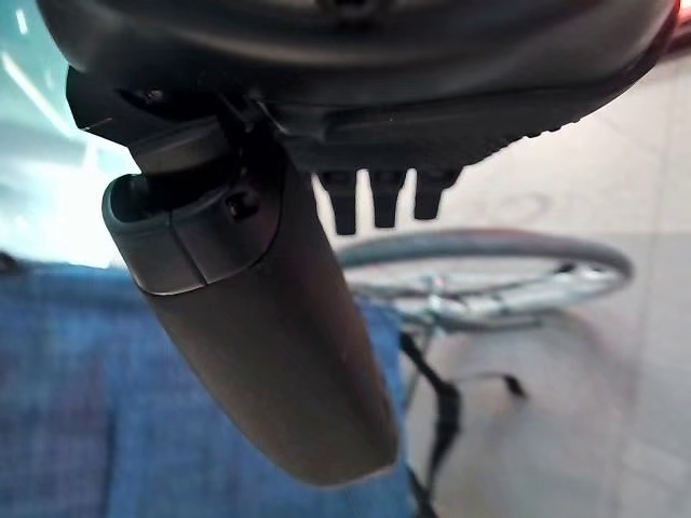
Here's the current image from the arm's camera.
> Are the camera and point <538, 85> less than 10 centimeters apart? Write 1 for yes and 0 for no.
1
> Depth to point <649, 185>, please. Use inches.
Approx. 19.6 inches.
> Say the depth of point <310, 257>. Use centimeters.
Approx. 6.8 centimeters.
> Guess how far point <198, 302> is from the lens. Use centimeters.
Approx. 6.2 centimeters.
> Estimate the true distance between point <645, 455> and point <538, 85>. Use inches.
Approx. 25.0 inches.
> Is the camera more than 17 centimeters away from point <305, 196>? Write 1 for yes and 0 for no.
0
